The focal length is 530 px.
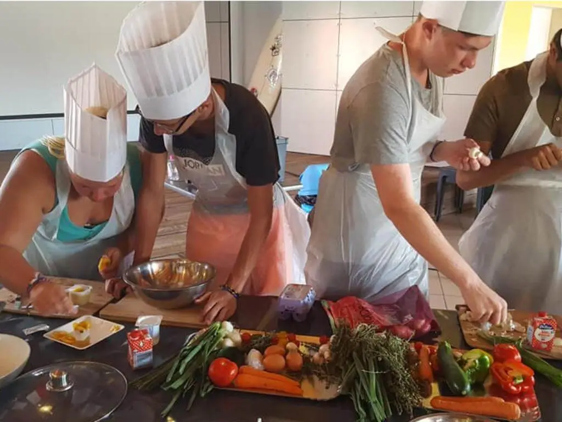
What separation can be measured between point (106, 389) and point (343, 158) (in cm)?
83

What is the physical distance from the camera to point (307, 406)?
3.32 feet

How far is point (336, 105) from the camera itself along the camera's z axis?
220 inches

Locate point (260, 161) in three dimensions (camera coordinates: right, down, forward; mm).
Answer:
(-58, -145, 1543)

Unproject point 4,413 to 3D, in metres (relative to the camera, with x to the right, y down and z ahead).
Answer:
(-0.52, 0.38, 0.99)

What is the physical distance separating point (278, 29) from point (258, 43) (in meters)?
0.35

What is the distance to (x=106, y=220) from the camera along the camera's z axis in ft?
5.23

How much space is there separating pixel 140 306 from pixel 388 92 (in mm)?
833

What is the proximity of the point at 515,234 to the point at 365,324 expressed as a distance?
0.76 metres

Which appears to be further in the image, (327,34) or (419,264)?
(327,34)

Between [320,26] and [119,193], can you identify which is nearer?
[119,193]

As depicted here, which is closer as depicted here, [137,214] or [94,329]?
[94,329]

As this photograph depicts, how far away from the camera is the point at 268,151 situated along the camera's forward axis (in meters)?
1.55

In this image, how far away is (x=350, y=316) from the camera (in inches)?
50.8

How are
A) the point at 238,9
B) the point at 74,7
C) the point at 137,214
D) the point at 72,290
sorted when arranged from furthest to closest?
1. the point at 238,9
2. the point at 74,7
3. the point at 137,214
4. the point at 72,290

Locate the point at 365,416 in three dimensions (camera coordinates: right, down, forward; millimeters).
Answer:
(152, 372, 957)

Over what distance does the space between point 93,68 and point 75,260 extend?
0.59 metres

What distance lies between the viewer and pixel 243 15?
6145 millimetres

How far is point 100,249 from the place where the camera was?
1677 mm

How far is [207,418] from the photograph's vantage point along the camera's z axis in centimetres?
98

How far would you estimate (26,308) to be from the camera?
1394 mm

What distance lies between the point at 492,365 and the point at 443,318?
25 centimetres

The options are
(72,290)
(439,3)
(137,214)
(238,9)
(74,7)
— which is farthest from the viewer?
(238,9)
